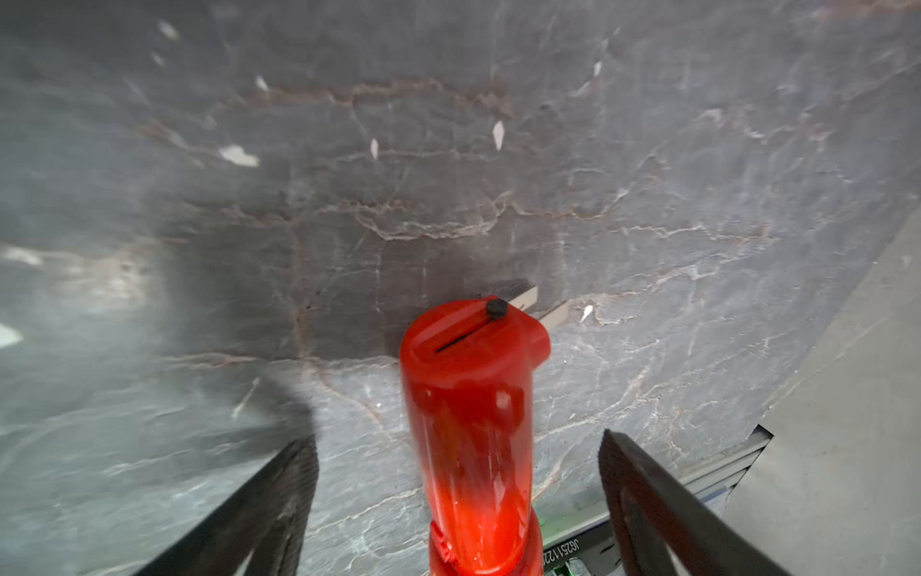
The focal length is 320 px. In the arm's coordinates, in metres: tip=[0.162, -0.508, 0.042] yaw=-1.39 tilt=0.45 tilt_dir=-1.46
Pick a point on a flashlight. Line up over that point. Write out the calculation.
Flashlight: pixel (468, 408)
Where the gripper would land: (460, 457)
Gap right in the picture ≈ -0.001 m
Gap up in the picture ≈ 0.028 m
Picture right, in the arm's axes = (cos(yaw), sin(yaw)) = (cos(-1.39), sin(-1.39)) = (0.180, -0.984)
Picture up, in the arm's axes = (-sin(yaw), cos(yaw)) = (0.984, 0.180)
Move = gap right × picture right + gap up × picture up = -0.001 × (0.180, -0.984) + 0.028 × (0.984, 0.180) = (0.027, 0.006) m
Target = tip + move = (0.162, -0.508) + (0.027, 0.006) = (0.189, -0.502) m
Length of the move = √(0.027² + 0.006²) = 0.028 m
Already lined up (within 0.02 m)? 0.028 ≥ 0.02, so no
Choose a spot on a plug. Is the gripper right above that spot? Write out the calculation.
Plug: pixel (525, 297)
Where the gripper would land: (460, 457)
Gap right in the picture ≈ 0.036 m
Gap up in the picture ≈ 0.030 m
Picture right, in the arm's axes = (cos(yaw), sin(yaw)) = (cos(-1.39), sin(-1.39)) = (0.180, -0.984)
Picture up, in the arm's axes = (-sin(yaw), cos(yaw)) = (0.984, 0.180)
Move = gap right × picture right + gap up × picture up = 0.036 × (0.180, -0.984) + 0.030 × (0.984, 0.180) = (0.036, -0.030) m
Target = tip + move = (0.162, -0.508) + (0.036, -0.030) = (0.198, -0.538) m
Length of the move = √(0.036² + (-0.030)²) = 0.047 m
Lined up (within 0.02 m)? 0.047 ≥ 0.02, so no
